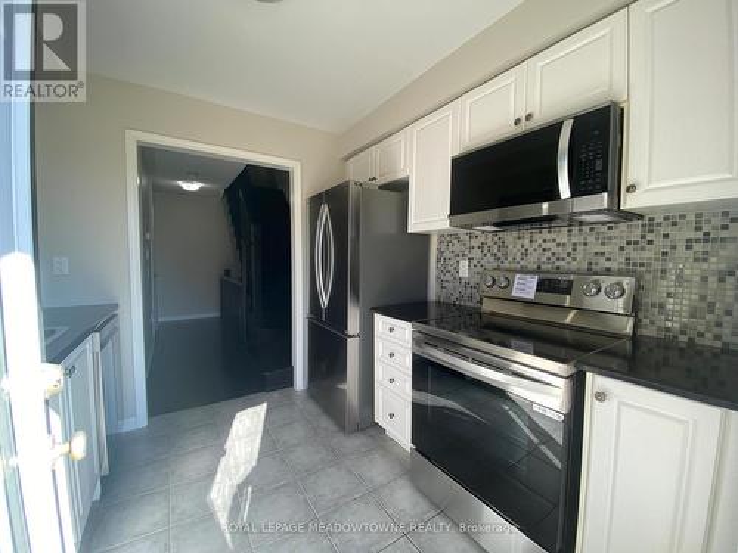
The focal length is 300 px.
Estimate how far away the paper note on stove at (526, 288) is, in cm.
171.4
